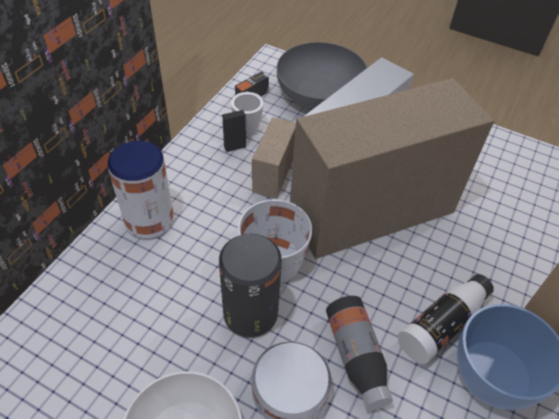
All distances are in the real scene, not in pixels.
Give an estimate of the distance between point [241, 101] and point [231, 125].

67mm

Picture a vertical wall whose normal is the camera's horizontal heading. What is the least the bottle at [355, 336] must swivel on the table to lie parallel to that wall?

76°

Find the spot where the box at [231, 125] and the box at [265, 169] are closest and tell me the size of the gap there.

37mm

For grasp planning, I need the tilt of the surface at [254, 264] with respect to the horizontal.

0°

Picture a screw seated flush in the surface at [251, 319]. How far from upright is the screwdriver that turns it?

90°

